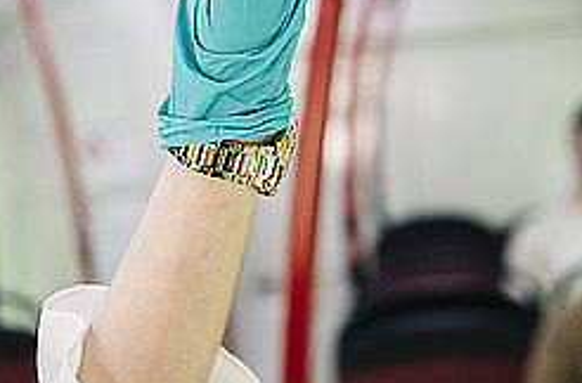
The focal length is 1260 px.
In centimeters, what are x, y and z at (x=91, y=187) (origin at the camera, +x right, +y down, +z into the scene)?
(-52, -1, 331)

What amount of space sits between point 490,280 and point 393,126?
1581 mm

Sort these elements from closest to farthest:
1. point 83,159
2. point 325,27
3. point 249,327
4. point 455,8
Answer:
point 325,27 < point 83,159 < point 249,327 < point 455,8

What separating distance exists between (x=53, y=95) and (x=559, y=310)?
63.3 inches

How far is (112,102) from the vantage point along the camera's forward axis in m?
3.68

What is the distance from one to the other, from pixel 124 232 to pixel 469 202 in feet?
19.9

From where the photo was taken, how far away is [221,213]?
0.84m

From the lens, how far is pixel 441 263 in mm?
7062

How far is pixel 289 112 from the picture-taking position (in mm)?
850

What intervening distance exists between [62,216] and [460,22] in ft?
16.2

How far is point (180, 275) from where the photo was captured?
845 millimetres

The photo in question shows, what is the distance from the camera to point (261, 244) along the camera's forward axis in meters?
6.17

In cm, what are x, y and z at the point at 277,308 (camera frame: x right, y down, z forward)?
(-6, 54, 594)

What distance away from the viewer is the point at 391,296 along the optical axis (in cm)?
472

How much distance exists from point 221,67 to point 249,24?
0.11ft

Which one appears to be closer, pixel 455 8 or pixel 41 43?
pixel 41 43

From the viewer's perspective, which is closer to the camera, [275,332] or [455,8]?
[275,332]

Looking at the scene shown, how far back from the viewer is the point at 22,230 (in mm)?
3695

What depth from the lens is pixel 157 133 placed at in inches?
33.7

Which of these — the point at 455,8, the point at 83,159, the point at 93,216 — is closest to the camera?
the point at 93,216

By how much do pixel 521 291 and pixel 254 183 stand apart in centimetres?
535

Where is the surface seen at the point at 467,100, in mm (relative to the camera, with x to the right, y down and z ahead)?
(1089, -562, 7748)

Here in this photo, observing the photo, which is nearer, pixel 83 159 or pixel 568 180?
pixel 83 159
